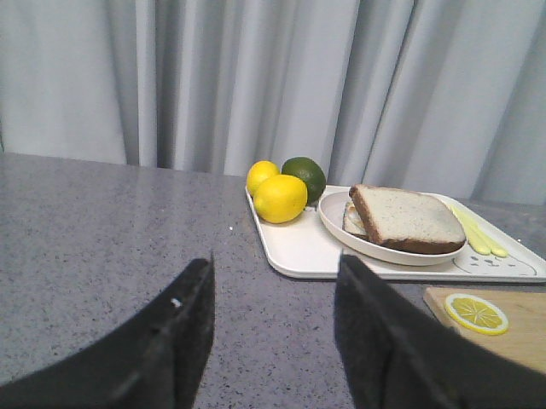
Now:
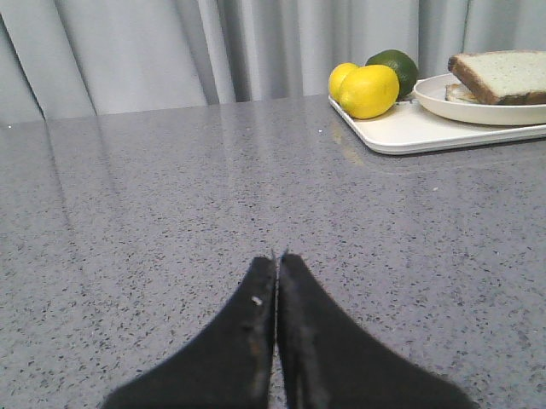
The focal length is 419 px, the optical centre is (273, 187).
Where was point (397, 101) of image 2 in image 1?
[305, 207]
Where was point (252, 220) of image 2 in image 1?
hidden
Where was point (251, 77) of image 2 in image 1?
[176, 146]
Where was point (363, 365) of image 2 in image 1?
on the gripper
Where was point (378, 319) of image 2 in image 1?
out of view
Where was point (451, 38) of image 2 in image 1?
[359, 153]
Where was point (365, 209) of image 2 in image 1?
[253, 344]
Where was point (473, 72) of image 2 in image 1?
[367, 207]
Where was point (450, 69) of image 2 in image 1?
[350, 195]
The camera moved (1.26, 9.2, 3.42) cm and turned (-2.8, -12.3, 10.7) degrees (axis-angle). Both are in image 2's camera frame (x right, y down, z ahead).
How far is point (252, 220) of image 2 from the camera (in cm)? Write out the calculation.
In image 1: hidden, so can't triangulate
Estimated depth ≈ 32.1 cm
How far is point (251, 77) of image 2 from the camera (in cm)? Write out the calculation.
In image 1: (176, 146)
Lens distortion: small
Corrected for the turn = (176, 146) rotated by (2.8, 12.3, -10.7) degrees = (259, 137)
Parallax in y = 137 - 77 = 60 px
Pixels from centre = 137 - 187 = -50 px
Depth = (focal length × move down - pixels from centre × move ahead) / parallax = (419 × 9.2 - (-50) × 3.42) / 60 = (3854.8 - (-171)) / 60 = 4025.8 / 60 = 67.1 cm
